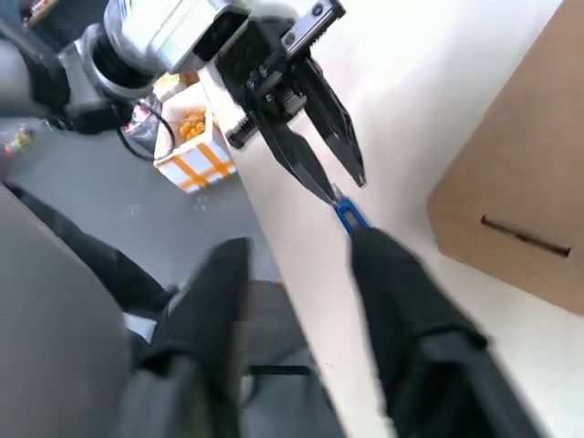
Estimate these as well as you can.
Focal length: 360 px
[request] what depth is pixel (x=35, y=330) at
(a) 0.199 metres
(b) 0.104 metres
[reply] (a) 0.199 metres
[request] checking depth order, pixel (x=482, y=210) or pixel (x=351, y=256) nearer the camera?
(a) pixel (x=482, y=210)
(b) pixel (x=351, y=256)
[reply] (b) pixel (x=351, y=256)
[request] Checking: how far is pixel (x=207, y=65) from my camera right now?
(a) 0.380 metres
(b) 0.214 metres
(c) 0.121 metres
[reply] (b) 0.214 metres
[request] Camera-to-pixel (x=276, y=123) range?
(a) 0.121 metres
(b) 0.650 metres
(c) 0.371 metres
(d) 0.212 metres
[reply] (d) 0.212 metres
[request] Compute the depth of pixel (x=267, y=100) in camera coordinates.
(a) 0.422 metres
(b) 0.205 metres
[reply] (b) 0.205 metres
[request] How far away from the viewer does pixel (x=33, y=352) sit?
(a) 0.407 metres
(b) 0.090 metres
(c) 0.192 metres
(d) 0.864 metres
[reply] (c) 0.192 metres
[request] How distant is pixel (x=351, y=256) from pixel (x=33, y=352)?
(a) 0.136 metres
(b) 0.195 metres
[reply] (b) 0.195 metres
